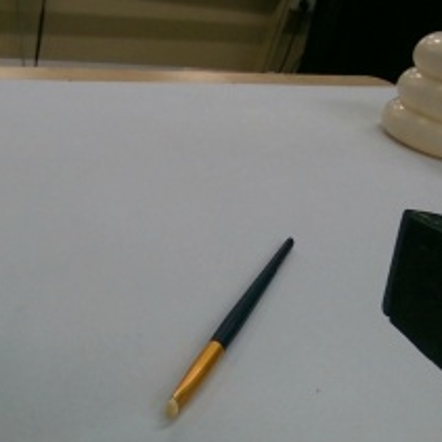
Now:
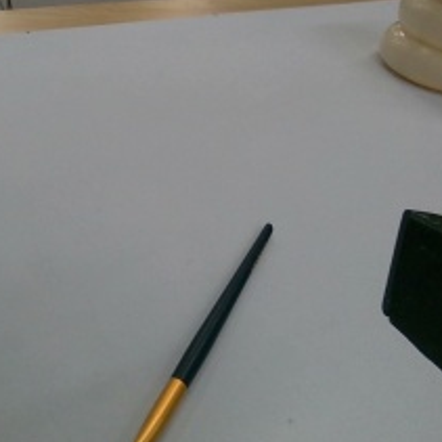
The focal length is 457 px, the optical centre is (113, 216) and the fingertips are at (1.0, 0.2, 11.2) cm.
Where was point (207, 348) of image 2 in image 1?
[240, 322]
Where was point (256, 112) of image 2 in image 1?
[273, 157]
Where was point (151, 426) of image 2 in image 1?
[195, 374]
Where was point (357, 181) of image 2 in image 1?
[367, 216]
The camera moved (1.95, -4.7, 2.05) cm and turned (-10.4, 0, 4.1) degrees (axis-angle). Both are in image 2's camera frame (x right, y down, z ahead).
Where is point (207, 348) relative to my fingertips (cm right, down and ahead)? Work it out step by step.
Same point in image 1: (240, 322)
Lens distortion: small
Without the rotation = (240, 322) rotated by (10.4, 0, -4.1) degrees = (241, 228)
Parallax in y = 228 - 348 = -120 px
Pixels from centre = 228 - 216 = 12 px
Depth = (focal length × move down - pixels from centre × move ahead) / parallax = (457 × (-4.7) - 12 × 2.05) / (-120) = (-2147.9 - 24.6) / (-120) = -2172.5 / (-120) = 18.1 cm
Right of the camera = (x - centre x) × depth / focal length = (207 - 113) × 18.1 / 457 = 3.7 cm
Down from the camera = (y - centre y) × depth / focal length = (348 - 216) × 18.1 / 457 = 5.2 cm
Offset = (right, down, depth) - fingertips = (3.7, 5.2, 18.1) - (1.0, 0.2, 11.2) = (2.7, 5.0, 6.9) cm
Would closing now pinch that exact spot? no
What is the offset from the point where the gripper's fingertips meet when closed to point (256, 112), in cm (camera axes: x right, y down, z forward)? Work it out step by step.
Same point in image 1: (273, 157)
Lens distortion: small
Without the rotation = (273, 157) rotated by (10.4, 0, -4.1) degrees = (272, 58)
Parallax in y = 58 - 112 = -54 px
Pixels from centre = 58 - 216 = -158 px
Depth = (focal length × move down - pixels from centre × move ahead) / parallax = (457 × (-4.7) - (-158) × 2.05) / (-54) = (-2147.9 - (-323.9)) / (-54) = -1824 / (-54) = 33.8 cm
Right of the camera = (x - centre x) × depth / focal length = (256 - 113) × 33.8 / 457 = 10.6 cm
Down from the camera = (y - centre y) × depth / focal length = (112 - 216) × 33.8 / 457 = -7.7 cm
Offset = (right, down, depth) - fingertips = (10.6, -7.7, 33.8) - (1.0, 0.2, 11.2) = (9.6, -7.9, 22.6) cm
Would closing now pinch that exact spot? no
